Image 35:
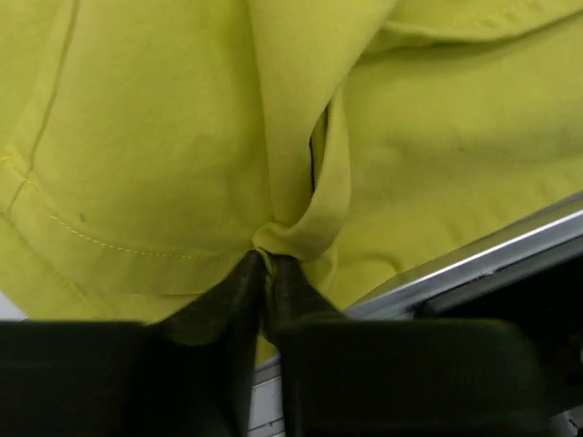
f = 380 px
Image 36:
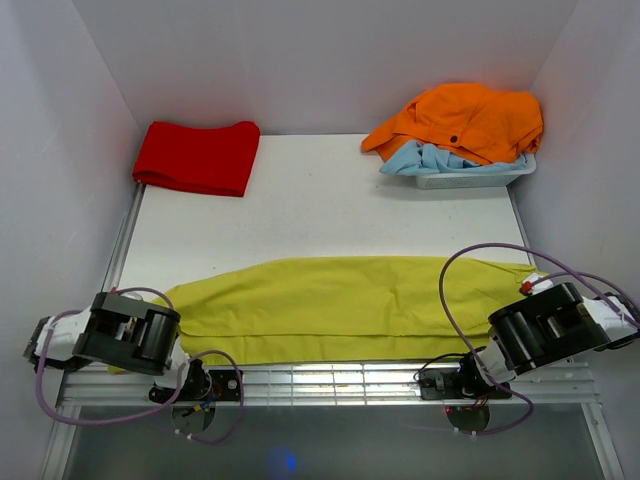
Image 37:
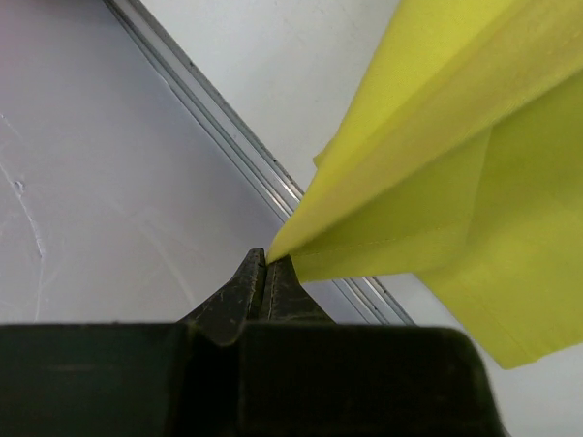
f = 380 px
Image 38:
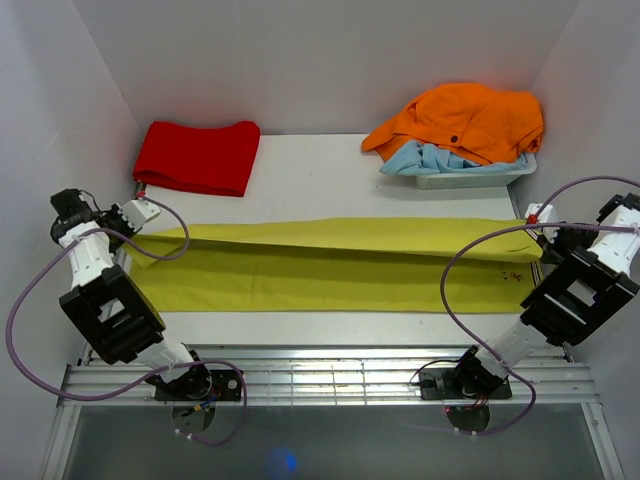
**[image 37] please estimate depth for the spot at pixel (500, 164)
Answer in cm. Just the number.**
19.8

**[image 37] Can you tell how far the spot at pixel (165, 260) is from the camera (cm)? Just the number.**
25.5

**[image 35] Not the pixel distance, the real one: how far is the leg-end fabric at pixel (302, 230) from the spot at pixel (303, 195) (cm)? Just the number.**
1.4

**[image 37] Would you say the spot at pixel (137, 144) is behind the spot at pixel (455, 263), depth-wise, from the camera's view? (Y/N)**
Y.

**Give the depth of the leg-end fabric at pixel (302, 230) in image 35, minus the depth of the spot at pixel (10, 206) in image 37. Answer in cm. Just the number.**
-7.5

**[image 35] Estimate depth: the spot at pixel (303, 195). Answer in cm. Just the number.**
13.7

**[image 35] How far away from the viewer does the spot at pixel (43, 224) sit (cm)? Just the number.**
14.4

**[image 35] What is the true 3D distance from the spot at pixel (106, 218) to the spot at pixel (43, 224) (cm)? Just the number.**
2.6

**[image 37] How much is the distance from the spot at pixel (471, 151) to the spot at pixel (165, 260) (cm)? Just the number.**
19.7

